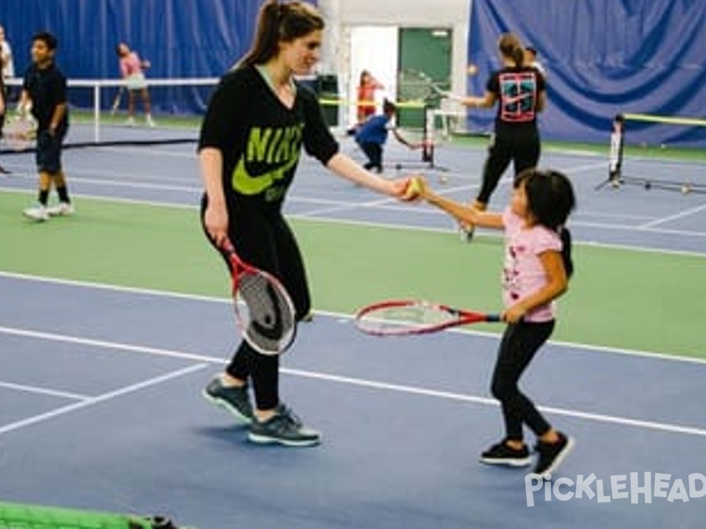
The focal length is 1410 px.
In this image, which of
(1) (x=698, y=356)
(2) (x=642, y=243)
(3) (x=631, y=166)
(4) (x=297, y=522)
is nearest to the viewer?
(4) (x=297, y=522)

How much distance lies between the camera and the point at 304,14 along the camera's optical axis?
538 cm

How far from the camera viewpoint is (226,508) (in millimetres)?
4859

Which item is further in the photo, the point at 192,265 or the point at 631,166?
the point at 631,166

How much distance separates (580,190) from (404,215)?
370 centimetres

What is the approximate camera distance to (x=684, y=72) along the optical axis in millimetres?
23424

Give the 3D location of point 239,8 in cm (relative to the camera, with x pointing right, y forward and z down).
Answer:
(-221, 2750, -499)

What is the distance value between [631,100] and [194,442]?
19.2 m

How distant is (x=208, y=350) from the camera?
729 cm

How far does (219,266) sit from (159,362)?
304 centimetres

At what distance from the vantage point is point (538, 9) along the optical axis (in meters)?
24.5

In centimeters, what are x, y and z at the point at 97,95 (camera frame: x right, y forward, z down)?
(-375, 2077, -248)

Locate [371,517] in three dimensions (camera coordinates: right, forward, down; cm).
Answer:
(6, 480, 86)

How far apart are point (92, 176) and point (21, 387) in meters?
10.0

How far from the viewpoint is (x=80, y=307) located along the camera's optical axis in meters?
8.37

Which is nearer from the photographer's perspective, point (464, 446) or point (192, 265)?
point (464, 446)

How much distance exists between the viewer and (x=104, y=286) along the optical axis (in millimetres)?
9115

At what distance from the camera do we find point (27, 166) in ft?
56.3

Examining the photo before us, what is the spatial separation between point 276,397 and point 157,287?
3.55 m

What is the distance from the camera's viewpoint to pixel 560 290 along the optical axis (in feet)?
17.0

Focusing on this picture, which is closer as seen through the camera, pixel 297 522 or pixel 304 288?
pixel 297 522

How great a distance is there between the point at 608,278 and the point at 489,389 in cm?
400

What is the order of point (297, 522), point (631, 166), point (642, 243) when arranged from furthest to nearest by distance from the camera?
point (631, 166) → point (642, 243) → point (297, 522)
